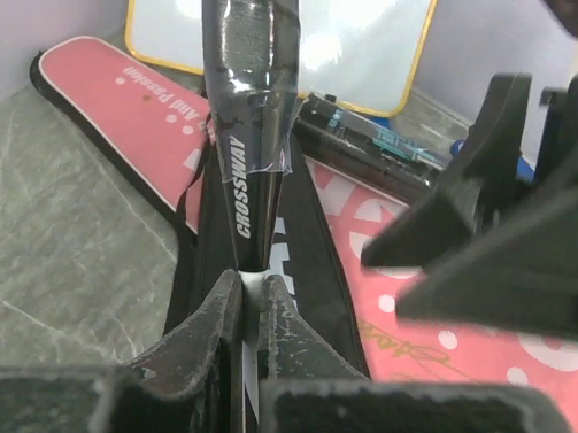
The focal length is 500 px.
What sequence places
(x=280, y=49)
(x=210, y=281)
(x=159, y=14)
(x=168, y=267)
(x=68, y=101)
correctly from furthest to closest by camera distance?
1. (x=159, y=14)
2. (x=68, y=101)
3. (x=168, y=267)
4. (x=210, y=281)
5. (x=280, y=49)

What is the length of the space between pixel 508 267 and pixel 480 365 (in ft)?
1.03

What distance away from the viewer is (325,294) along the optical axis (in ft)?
1.47

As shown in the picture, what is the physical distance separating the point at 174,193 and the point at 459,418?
49.1 cm

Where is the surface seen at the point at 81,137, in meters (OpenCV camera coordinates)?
(-0.233, -0.088, 0.548)

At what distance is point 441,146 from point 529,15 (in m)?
0.18

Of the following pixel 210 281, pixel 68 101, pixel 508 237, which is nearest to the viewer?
pixel 508 237

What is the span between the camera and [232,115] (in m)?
0.12

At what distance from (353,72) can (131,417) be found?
604mm

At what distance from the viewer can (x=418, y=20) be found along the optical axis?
1.916ft

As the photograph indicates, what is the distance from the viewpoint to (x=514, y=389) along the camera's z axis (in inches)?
1.35

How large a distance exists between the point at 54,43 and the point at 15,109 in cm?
9.5

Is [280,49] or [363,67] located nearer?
[280,49]

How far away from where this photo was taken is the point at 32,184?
1.660 feet

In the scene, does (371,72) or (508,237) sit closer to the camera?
(508,237)

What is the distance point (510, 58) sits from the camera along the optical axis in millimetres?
642

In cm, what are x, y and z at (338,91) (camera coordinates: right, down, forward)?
(6.0, -15.3, 61.1)

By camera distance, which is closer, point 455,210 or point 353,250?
point 455,210

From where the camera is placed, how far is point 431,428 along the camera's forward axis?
0.03 m

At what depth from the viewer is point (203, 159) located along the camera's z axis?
521 millimetres

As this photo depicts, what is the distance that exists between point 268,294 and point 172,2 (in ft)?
1.80

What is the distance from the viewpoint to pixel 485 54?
2.154 ft

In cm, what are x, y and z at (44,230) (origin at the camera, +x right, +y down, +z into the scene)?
(-24.2, 1.4, 48.2)
